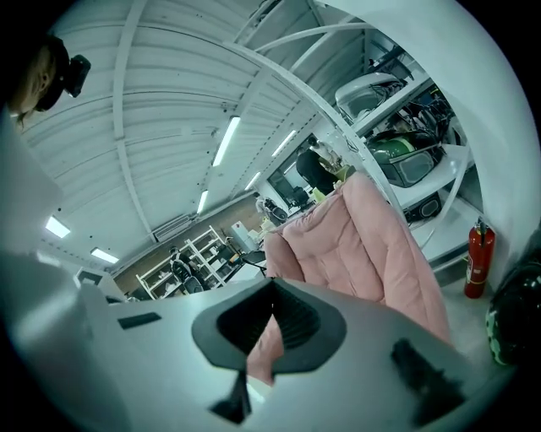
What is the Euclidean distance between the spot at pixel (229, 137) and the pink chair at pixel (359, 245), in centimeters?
About 268.8 cm.

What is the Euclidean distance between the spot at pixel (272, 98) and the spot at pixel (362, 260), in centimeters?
About 349.9 cm.

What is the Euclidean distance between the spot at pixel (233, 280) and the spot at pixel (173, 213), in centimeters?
About 335.9 cm.

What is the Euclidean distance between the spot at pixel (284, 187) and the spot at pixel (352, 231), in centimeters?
About 476.2 cm.

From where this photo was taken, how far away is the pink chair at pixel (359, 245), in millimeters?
About 470 mm.

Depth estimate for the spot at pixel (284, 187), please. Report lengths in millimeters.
About 5108 mm.

